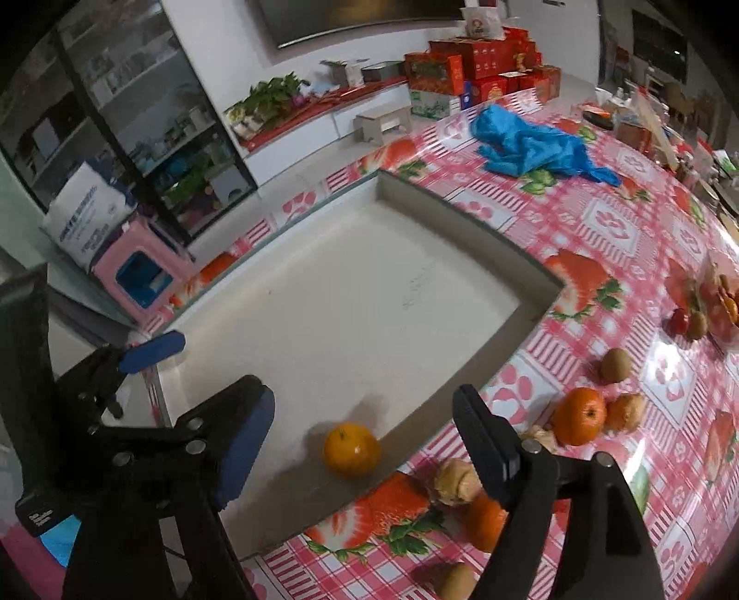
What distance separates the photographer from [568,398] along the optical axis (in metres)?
0.136

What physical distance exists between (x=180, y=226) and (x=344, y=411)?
4.673 ft

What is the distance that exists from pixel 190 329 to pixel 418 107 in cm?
198.2

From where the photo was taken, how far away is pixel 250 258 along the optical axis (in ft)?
0.783

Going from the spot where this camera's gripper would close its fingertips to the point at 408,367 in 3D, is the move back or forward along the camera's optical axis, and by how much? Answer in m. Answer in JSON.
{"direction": "forward", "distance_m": 0.061}

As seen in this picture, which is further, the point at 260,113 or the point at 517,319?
the point at 260,113

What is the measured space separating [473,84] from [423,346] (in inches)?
76.49

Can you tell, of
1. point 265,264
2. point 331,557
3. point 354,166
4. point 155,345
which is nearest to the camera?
point 331,557

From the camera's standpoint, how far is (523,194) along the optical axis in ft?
0.844

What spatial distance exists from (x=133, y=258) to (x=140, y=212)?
0.641ft

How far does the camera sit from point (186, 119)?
0.901 meters

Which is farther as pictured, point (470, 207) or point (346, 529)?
point (470, 207)

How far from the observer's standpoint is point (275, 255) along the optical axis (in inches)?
10.00

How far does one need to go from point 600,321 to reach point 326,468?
23.8cm

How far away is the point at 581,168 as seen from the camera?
0.820 feet

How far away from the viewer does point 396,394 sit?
0.183m

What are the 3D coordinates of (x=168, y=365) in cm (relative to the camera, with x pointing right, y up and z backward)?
(-18.9, -4.9, -22.8)

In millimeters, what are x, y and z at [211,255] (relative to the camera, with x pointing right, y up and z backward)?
(-707, 281, -1185)

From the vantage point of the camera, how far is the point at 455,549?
0.408ft

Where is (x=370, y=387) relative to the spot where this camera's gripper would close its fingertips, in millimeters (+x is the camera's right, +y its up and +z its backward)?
(5, -12, -61)

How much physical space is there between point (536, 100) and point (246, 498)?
0.744 m

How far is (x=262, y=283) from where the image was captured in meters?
0.259

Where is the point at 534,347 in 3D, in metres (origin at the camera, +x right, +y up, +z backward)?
(0.126, -0.024, -0.178)

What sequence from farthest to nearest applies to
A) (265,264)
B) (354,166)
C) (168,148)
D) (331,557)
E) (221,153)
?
1. (221,153)
2. (168,148)
3. (354,166)
4. (265,264)
5. (331,557)

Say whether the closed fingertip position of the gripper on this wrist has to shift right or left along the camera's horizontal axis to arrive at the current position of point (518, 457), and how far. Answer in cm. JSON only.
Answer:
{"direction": "right", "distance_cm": 4.4}

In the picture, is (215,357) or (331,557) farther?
(215,357)

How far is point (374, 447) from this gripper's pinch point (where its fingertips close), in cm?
4.3
